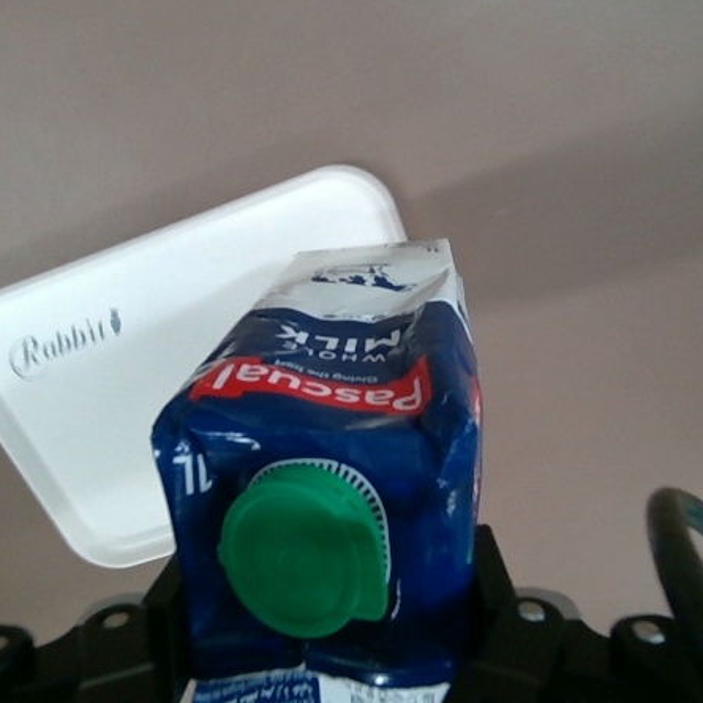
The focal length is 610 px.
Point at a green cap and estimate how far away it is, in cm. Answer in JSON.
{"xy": [300, 552], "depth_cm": 11.5}
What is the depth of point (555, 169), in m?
0.355
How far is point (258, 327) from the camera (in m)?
0.166
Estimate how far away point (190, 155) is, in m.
0.352
